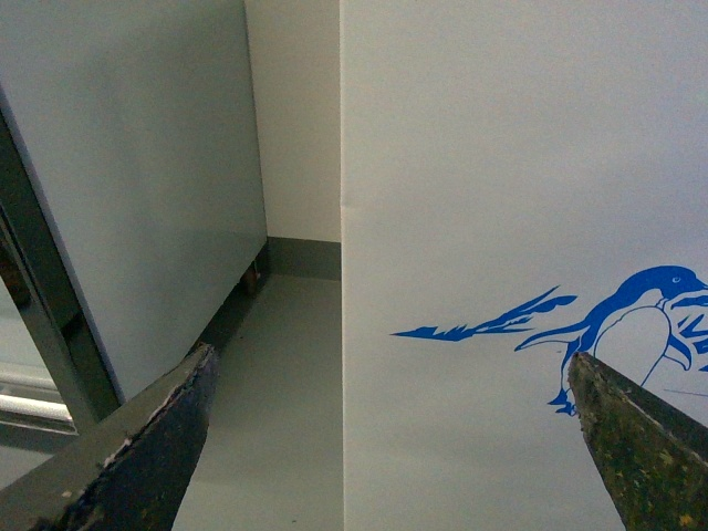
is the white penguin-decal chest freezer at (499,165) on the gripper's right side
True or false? True
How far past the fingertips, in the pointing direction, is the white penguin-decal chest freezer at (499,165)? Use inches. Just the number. 6.3
